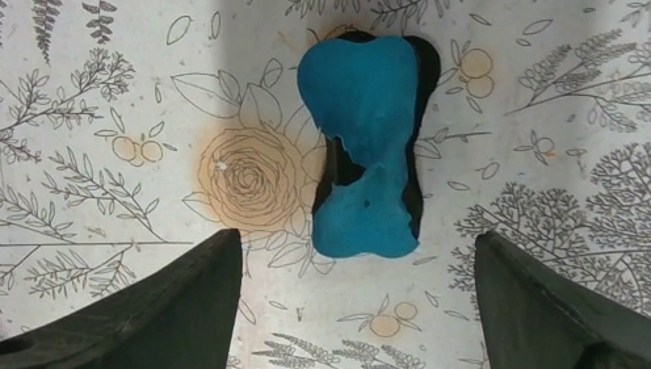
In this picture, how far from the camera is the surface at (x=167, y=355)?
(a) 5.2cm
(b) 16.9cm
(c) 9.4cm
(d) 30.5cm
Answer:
(c)
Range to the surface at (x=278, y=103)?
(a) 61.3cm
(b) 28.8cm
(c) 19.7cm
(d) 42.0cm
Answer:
(c)
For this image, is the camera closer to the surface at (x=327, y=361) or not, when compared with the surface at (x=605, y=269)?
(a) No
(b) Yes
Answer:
(a)
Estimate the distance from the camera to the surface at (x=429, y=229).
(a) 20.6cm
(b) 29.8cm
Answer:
(a)
